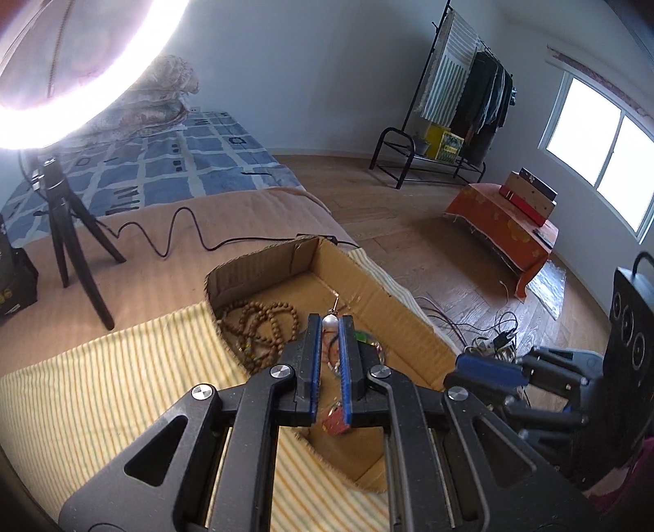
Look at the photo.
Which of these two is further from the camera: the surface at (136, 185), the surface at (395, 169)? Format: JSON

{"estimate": "surface at (395, 169)"}

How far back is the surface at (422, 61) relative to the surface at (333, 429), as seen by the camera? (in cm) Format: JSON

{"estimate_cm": 140.1}

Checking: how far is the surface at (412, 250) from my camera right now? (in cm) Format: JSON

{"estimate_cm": 112.0}

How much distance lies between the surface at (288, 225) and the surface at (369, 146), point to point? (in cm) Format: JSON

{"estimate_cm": 184.5}

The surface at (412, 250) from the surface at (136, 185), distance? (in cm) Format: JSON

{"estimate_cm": 108.3}

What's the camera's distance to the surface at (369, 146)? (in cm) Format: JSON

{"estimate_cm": 199.9}

